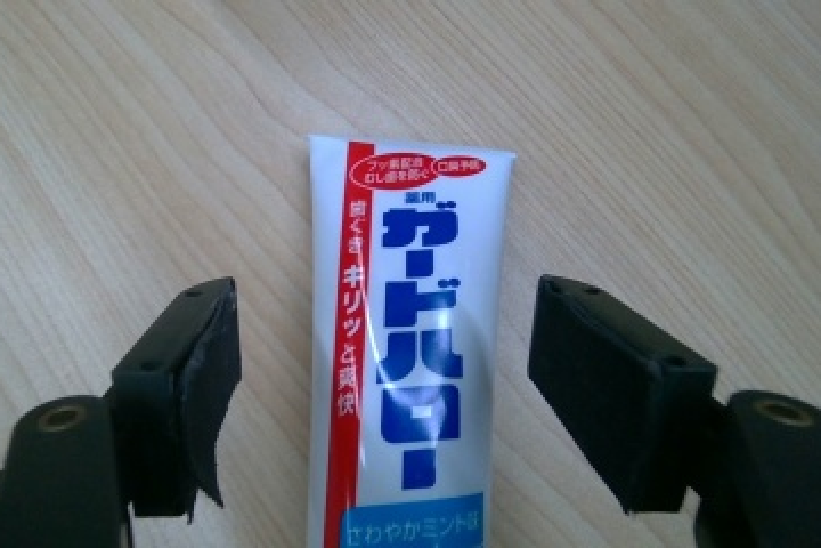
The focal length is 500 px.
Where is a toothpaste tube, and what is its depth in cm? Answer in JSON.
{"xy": [409, 197], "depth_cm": 12.4}
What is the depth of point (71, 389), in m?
0.136
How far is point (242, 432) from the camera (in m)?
0.136
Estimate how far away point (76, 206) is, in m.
0.146
